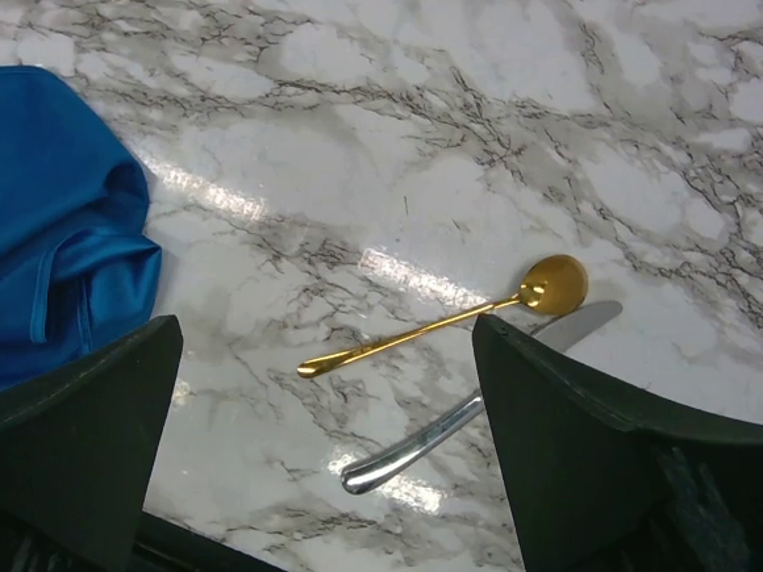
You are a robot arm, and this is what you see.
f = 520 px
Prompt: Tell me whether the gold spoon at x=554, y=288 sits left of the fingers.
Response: No

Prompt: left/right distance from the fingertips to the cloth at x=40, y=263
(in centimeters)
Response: About 17.1cm to the left, I think.

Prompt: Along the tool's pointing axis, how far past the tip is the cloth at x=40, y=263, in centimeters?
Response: 11.1cm along the approach axis.

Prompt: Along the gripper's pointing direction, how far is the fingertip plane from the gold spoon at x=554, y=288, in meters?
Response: 0.129m or so.

